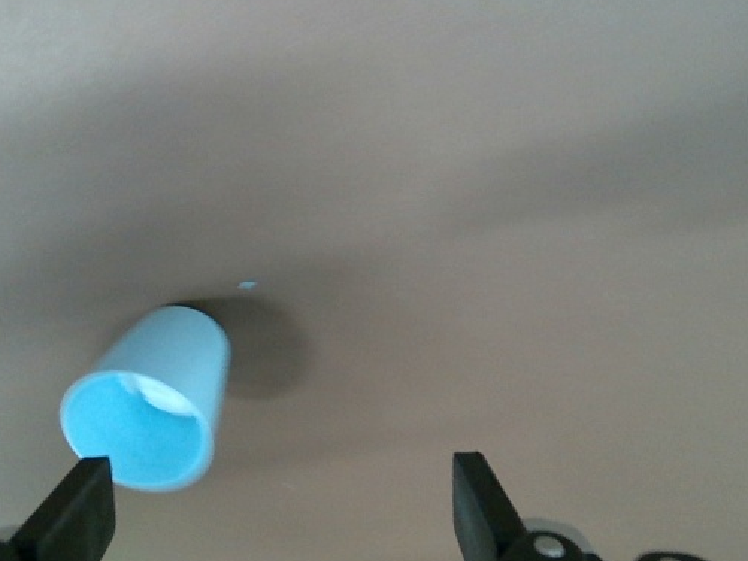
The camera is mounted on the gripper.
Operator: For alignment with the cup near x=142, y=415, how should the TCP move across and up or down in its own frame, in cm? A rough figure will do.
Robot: Left: 9 cm / down: 5 cm
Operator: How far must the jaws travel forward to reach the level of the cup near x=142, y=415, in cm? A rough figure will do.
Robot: 15 cm
